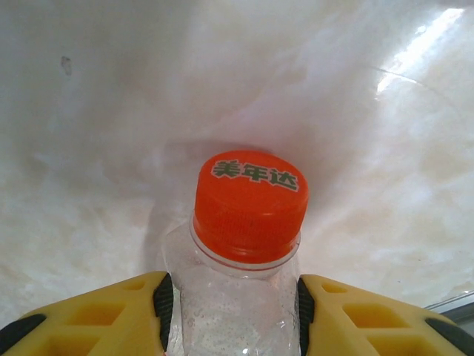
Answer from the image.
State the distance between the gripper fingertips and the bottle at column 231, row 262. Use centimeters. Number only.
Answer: 2.6
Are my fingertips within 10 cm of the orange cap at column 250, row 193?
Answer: Yes.
